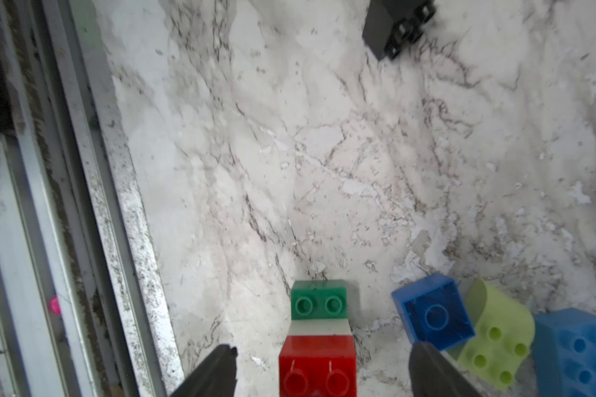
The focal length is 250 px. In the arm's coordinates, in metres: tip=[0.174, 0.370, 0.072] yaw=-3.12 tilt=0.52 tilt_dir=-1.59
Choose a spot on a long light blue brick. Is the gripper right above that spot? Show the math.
Long light blue brick: at (581, 375)
Going straight down, the gripper lands at: (318, 356)
Offset right in the picture ≈ 0.147 m
Offset up in the picture ≈ -0.026 m
Picture right, in the arm's axes = (cos(yaw), sin(yaw)) = (cos(-3.12), sin(-3.12)) = (-1.000, -0.022)
Picture up, in the arm's axes = (-sin(yaw), cos(yaw)) = (0.022, -1.000)
Move = offset right × picture right + offset up × picture up = 0.147 × (-1.000, -0.022) + (-0.026) × (0.022, -1.000) = (-0.148, 0.023) m
New position = tip + move = (0.174, 0.370) + (-0.148, 0.023) = (0.026, 0.393) m
Distance to move = √((-0.148)² + 0.023²) = 0.150 m
Lined up (within 0.02 m)? 0.150 ≥ 0.02, so no
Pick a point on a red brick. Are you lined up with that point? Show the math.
Red brick: at (317, 386)
Going straight down, the gripper lands at: (318, 356)
Offset right in the picture ≈ 0.000 m
Offset up in the picture ≈ -0.011 m
Picture right, in the arm's axes = (cos(yaw), sin(yaw)) = (cos(-3.12), sin(-3.12)) = (-1.000, -0.022)
Picture up, in the arm's axes = (-sin(yaw), cos(yaw)) = (0.022, -1.000)
Move = offset right × picture right + offset up × picture up = 0.000 × (-1.000, -0.022) + (-0.011) × (0.022, -1.000) = (0.000, 0.011) m
New position = tip + move = (0.174, 0.370) + (0.000, 0.011) = (0.174, 0.381) m
Distance to move = √(0.000² + 0.011²) = 0.011 m
Lined up (within 0.02 m)? 0.011 < 0.02, so yes
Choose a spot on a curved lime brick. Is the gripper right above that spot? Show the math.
Curved lime brick: at (498, 336)
Going straight down, the gripper lands at: (318, 356)
Offset right in the picture ≈ 0.100 m
Offset up in the picture ≈ -0.006 m (measured in the arm's xy plane; from this camera angle, the point appears above the landing spot)
Picture right, in the arm's axes = (cos(yaw), sin(yaw)) = (cos(-3.12), sin(-3.12)) = (-1.000, -0.022)
Picture up, in the arm's axes = (-sin(yaw), cos(yaw)) = (0.022, -1.000)
Move = offset right × picture right + offset up × picture up = 0.100 × (-1.000, -0.022) + (-0.006) × (0.022, -1.000) = (-0.100, 0.004) m
New position = tip + move = (0.174, 0.370) + (-0.100, 0.004) = (0.074, 0.374) m
Distance to move = √((-0.100)² + 0.004²) = 0.100 m
Lined up (within 0.02 m)? 0.100 ≥ 0.02, so no
